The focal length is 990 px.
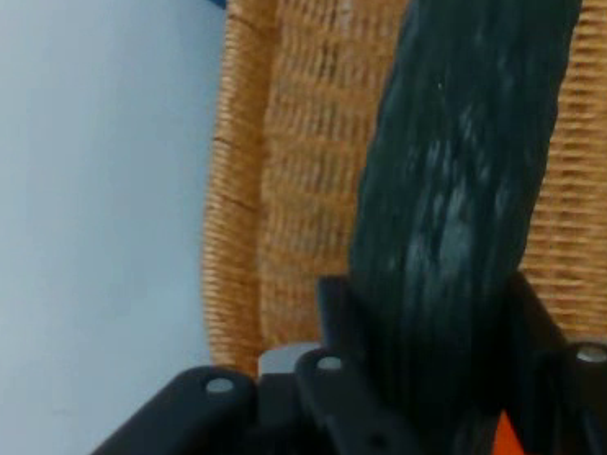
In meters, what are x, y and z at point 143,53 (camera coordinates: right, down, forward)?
(-0.084, -0.091, 0.514)

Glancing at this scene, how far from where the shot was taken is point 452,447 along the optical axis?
178 mm

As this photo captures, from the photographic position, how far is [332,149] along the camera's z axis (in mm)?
385

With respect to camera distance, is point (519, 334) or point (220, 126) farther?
point (220, 126)

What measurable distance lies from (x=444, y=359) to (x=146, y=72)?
37.2 cm

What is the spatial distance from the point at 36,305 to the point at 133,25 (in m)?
0.155

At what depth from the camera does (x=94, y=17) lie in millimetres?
491

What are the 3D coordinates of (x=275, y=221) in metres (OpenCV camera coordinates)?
(-0.011, -0.002, 0.378)

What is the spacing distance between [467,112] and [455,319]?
0.118 ft

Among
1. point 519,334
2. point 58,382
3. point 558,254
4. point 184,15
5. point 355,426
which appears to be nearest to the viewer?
point 355,426

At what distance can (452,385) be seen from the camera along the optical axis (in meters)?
0.176

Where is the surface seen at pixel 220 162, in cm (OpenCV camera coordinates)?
(-3.1, -2.4, 36.4)

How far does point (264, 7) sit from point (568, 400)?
0.261 m

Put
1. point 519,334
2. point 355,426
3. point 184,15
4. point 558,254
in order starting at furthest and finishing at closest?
1. point 184,15
2. point 558,254
3. point 519,334
4. point 355,426

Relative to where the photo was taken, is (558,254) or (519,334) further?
(558,254)

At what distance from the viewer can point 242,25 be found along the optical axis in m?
0.363

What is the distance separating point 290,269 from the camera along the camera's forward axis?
378 millimetres

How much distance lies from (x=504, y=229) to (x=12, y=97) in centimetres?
33.3

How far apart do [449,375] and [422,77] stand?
5.2 cm

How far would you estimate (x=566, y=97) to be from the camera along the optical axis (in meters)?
0.365

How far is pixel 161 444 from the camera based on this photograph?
0.423 ft

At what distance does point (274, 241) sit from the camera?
1.241ft

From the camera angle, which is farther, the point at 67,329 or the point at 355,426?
the point at 67,329
